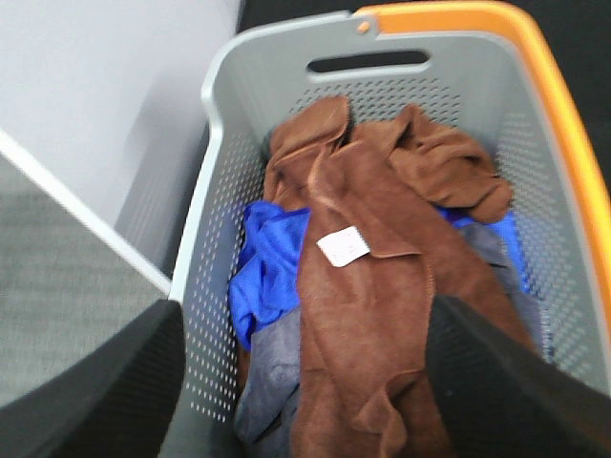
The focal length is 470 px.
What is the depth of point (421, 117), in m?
0.47
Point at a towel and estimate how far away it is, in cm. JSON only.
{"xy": [371, 305], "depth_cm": 35.7}
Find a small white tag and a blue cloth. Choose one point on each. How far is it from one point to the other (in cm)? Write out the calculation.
Small white tag: pixel (342, 245), depth ~ 37.0 cm
Blue cloth: pixel (267, 258), depth ~ 42.1 cm
Offset across the image ~ 6.4 cm
Depth offset = 42.1 - 37.0 = 5.1 cm
Total distance = sqrt(offset across the image**2 + depth offset**2) = sqrt(6.4**2 + 5.1**2) = 8.2 cm
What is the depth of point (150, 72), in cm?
55.0
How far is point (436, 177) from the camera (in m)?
0.44
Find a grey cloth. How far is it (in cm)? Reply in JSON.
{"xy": [272, 382], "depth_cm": 36.6}
